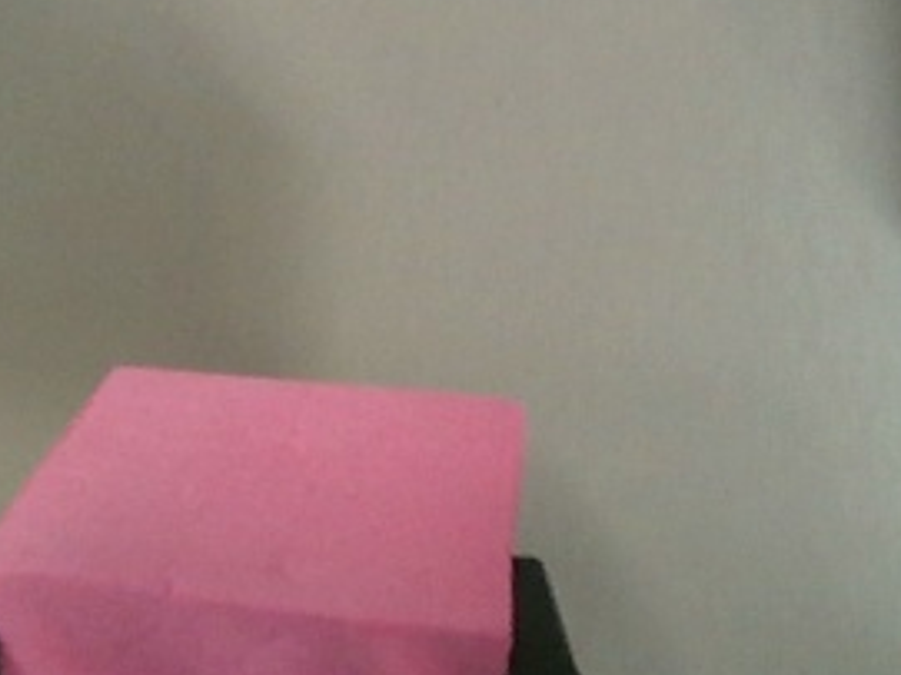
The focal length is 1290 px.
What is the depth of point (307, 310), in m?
0.270
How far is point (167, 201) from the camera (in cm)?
27.0
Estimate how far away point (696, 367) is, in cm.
26.2
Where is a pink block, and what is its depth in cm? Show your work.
Pixel: (241, 590)
Edge pixels: (6, 662), (505, 671)
Size in pixels = √((505 − 6)² + (671 − 662)²) = 499 px
Real size ≈ 5.2 cm
Distance = focal length × real size / size in pixels = 1290 × 5.2 / 499 = 13.4 cm
